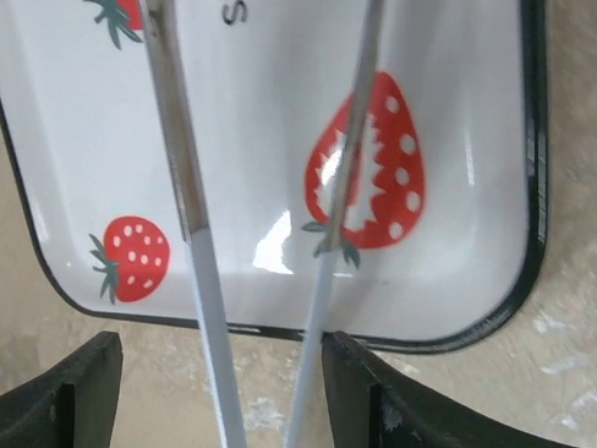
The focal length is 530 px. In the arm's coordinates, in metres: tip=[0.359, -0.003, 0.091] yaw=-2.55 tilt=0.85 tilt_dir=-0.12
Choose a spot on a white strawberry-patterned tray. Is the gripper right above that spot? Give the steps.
White strawberry-patterned tray: pixel (445, 212)
Going straight down, the gripper lands at: (350, 272)
Error right in the image ≈ 0.033 m
Error up in the image ≈ 0.029 m
Image right, in the arm's axes = (cos(yaw), sin(yaw)) = (cos(-2.55), sin(-2.55)) = (-0.830, -0.558)
Image up, in the arm's axes = (-sin(yaw), cos(yaw)) = (0.558, -0.830)
Move = error right × image right + error up × image up = 0.033 × (-0.830, -0.558) + 0.029 × (0.558, -0.830) = (-0.011, -0.042) m
Target = tip + move = (0.359, -0.003) + (-0.011, -0.042) = (0.348, -0.045) m
Length of the move = √((-0.011)² + (-0.042)²) = 0.043 m
Lined up (within 0.02 m)? 0.043 ≥ 0.02, so no
